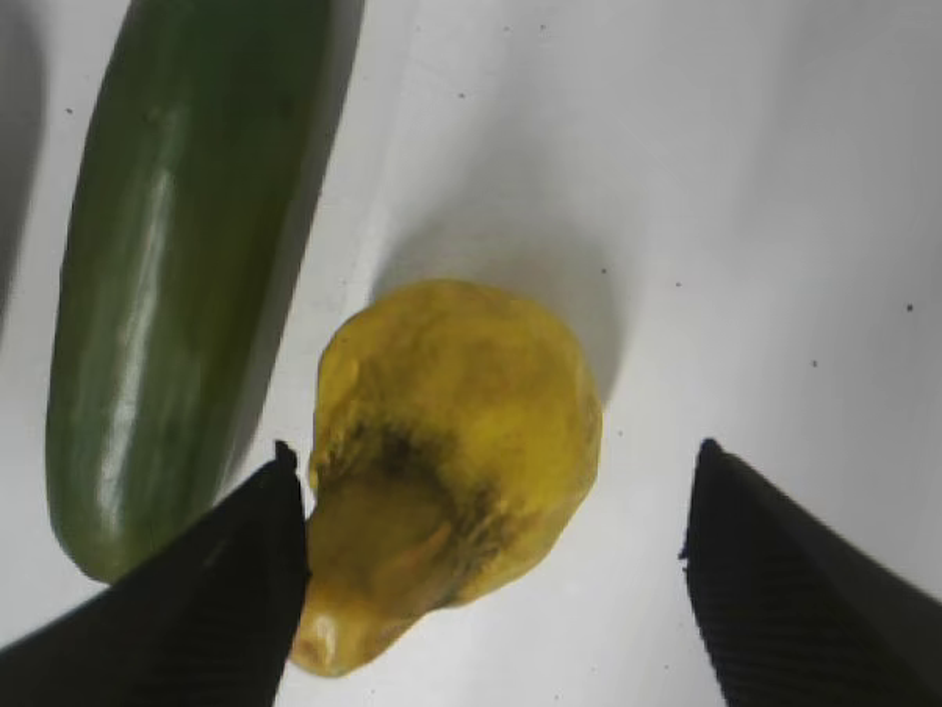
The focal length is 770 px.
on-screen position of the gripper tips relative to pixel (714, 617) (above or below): Above.
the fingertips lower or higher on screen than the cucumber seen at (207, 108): Lower.
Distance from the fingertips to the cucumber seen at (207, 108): 10.8 cm.
